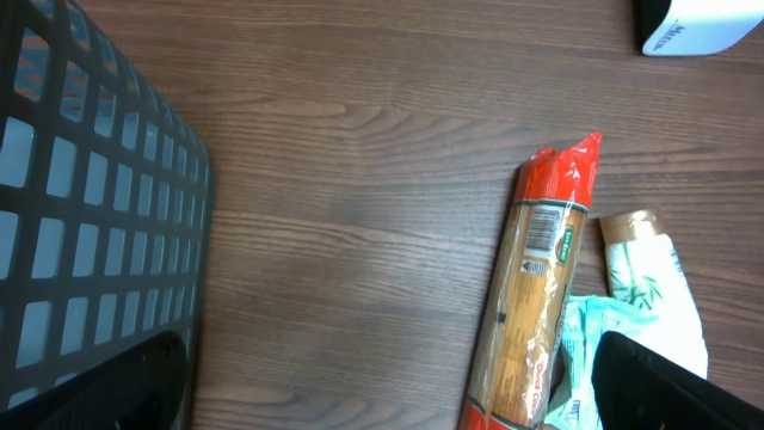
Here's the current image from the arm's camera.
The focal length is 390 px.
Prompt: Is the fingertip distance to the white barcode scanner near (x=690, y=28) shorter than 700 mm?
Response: Yep.

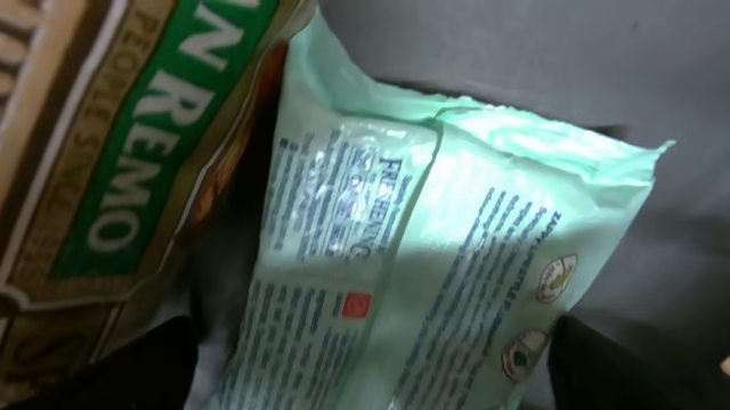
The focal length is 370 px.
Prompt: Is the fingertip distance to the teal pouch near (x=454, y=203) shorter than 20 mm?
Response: Nope.

